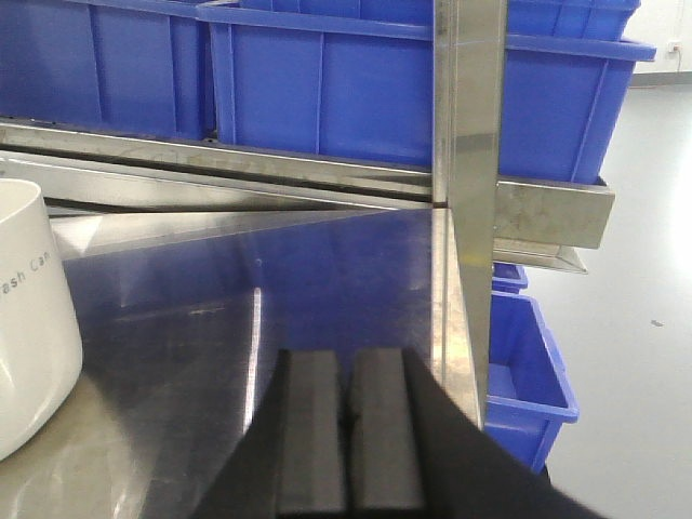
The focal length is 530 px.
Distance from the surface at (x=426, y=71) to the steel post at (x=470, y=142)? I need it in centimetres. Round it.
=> 10
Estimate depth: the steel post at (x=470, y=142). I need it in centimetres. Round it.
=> 48
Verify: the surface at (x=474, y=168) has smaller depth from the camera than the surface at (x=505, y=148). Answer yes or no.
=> Yes
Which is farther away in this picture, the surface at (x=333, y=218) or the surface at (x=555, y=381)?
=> surface at (x=555, y=381)
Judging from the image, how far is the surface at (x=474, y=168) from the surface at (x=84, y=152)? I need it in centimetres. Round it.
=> 44
